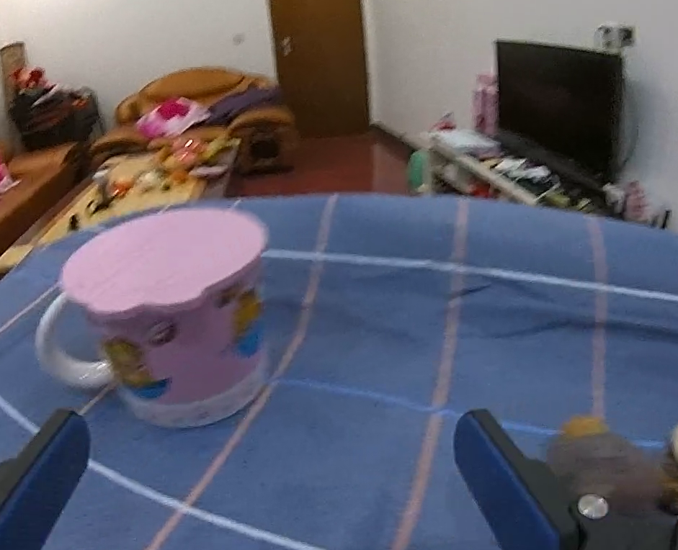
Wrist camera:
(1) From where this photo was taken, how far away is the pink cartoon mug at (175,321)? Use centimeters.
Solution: Roughly 17.1 centimeters.
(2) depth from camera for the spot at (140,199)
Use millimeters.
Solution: That's 1532 millimeters.
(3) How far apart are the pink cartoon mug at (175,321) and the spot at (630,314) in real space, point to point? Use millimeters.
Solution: The distance is about 248 millimeters.
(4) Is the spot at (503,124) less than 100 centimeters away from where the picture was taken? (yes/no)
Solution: No
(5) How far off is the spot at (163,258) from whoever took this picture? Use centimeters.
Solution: About 19.0 centimeters.
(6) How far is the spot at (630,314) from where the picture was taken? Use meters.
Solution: 0.222 meters, roughly.
